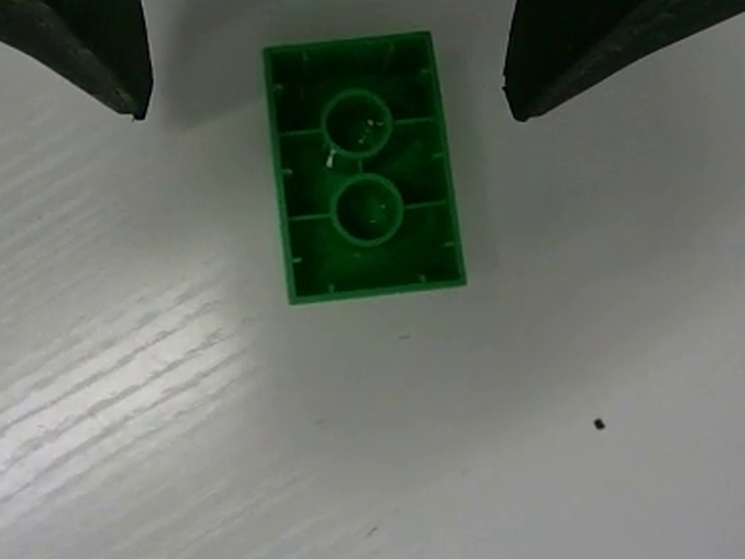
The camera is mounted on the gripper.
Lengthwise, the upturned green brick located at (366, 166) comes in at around 47 millimetres.
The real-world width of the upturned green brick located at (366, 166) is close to 31 millimetres.
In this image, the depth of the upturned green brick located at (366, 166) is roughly 142 millimetres.
